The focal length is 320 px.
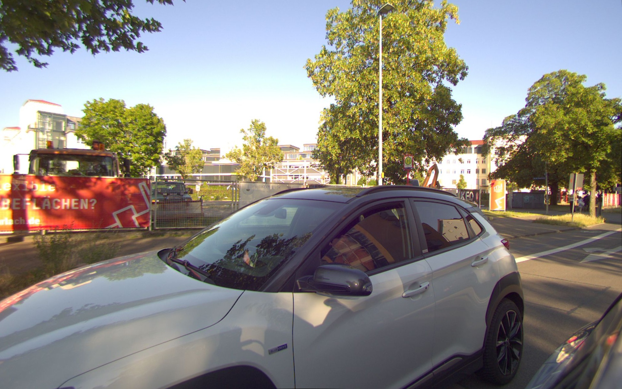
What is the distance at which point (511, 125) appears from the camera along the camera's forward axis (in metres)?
38.8

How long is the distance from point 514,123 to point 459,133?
2832 centimetres

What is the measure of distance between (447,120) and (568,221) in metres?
10.1

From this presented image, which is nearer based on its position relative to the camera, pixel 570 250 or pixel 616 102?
pixel 570 250

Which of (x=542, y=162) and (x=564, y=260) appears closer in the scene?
(x=564, y=260)

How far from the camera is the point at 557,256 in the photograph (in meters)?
8.29

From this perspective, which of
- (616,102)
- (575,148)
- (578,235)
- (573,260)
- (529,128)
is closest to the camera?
(573,260)

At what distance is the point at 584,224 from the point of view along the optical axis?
17790mm

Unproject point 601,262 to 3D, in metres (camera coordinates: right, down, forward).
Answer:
(6.87, 1.61, 7.49)

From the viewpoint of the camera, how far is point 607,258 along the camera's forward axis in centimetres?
802

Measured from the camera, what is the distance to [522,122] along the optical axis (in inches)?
1444

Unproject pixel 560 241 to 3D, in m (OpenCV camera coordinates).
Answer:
(8.77, 1.70, 11.10)

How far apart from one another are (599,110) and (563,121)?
147 inches

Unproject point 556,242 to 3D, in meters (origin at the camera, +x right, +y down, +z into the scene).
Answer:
(8.40, 1.69, 10.83)

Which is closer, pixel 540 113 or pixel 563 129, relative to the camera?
pixel 563 129

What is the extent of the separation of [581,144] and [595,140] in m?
1.63

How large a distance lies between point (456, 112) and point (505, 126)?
32.3 metres

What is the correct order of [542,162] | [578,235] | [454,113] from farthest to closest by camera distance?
[542,162] > [454,113] > [578,235]

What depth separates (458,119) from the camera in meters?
15.2

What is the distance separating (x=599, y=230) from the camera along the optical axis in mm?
15060

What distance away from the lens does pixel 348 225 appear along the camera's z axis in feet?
12.2

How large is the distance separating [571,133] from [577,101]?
2.51 meters

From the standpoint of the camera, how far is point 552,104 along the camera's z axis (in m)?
20.7
